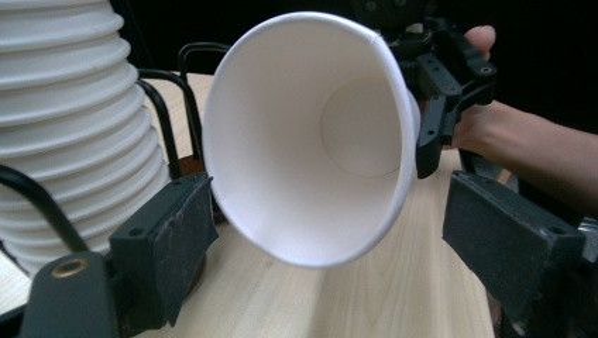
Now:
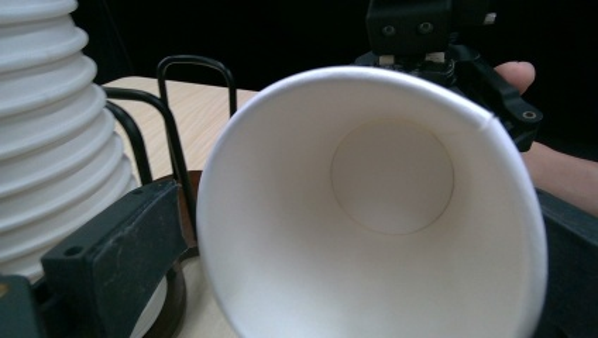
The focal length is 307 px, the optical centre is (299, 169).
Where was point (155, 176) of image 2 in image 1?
[180, 155]
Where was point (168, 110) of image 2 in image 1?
[187, 86]
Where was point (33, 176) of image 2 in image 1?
[84, 132]
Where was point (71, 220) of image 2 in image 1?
[112, 173]
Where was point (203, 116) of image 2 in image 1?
hidden
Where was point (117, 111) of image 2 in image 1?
[147, 87]
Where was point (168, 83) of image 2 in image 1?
[188, 76]
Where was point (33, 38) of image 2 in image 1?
[84, 18]
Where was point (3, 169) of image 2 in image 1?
[63, 125]
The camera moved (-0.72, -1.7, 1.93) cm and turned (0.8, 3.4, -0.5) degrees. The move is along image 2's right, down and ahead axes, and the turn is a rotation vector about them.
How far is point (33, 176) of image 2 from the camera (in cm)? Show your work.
Same point in image 1: (84, 132)
Lens distortion: small
Without the rotation = (84, 132) rotated by (-0.8, -3.4, 0.5) degrees = (56, 133)
Parallax in y = 133 - 176 = -43 px
Pixels from centre = 133 - 169 = -36 px
Depth = (focal length × move down - pixels from centre × move ahead) / parallax = (307 × (-1.7) - (-36) × 1.93) / (-43) = (-521.9 - (-69.48)) / (-43) = -452.42 / (-43) = 10.5 cm
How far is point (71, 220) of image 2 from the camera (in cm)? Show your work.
Same point in image 1: (112, 173)
Lens distortion: small
Without the rotation = (112, 173) rotated by (-0.8, -3.4, 0.5) degrees = (86, 176)
Parallax in y = 176 - 220 = -44 px
Pixels from centre = 176 - 169 = 7 px
Depth = (focal length × move down - pixels from centre × move ahead) / parallax = (307 × (-1.7) - 7 × 1.93) / (-44) = (-521.9 - 13.51) / (-44) = -535.41 / (-44) = 12.2 cm
